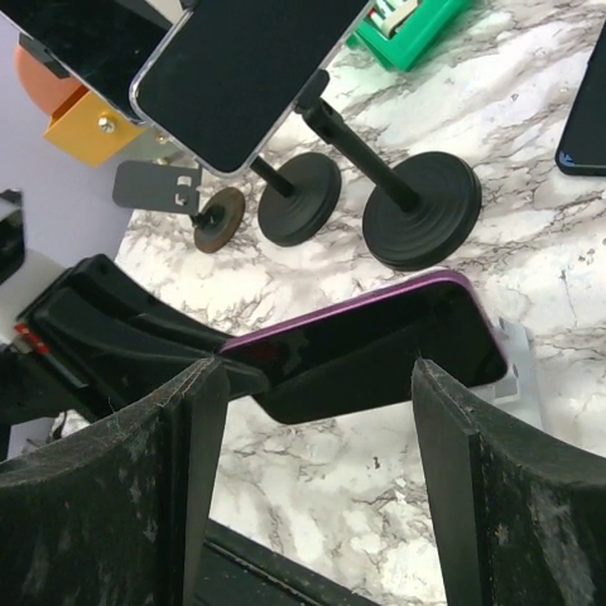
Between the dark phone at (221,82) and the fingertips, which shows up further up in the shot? the dark phone at (221,82)
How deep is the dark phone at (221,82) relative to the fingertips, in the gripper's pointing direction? 19.0 centimeters
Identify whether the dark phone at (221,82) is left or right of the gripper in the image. left
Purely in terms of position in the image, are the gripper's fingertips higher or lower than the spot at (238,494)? higher
